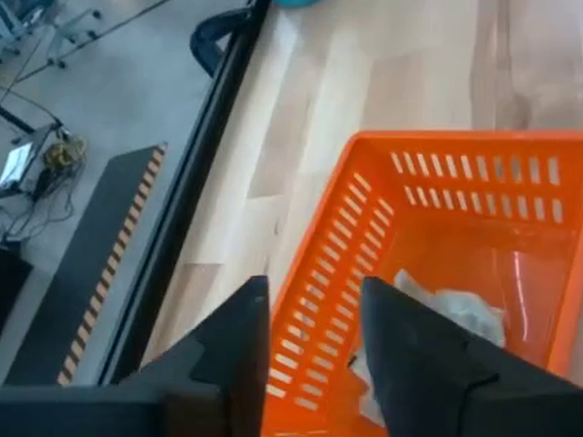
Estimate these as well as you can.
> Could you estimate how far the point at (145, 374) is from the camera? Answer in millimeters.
61 millimeters
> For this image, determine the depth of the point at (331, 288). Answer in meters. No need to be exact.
0.22 meters
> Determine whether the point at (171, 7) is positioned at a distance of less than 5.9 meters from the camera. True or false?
true
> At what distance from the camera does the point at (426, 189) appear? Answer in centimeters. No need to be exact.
23 centimeters
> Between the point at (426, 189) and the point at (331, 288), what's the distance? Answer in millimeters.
71 millimeters
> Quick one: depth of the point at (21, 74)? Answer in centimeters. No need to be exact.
402 centimeters
